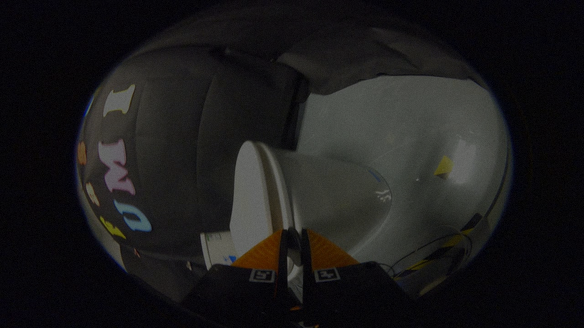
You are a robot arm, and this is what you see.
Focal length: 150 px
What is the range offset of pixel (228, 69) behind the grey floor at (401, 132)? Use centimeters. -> 18.4
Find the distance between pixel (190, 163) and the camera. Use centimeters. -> 62.7
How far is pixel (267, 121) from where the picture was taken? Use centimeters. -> 81.8
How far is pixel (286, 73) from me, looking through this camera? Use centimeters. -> 74.3
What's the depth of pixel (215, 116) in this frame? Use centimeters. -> 61.0
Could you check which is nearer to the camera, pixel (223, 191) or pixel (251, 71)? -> pixel (251, 71)
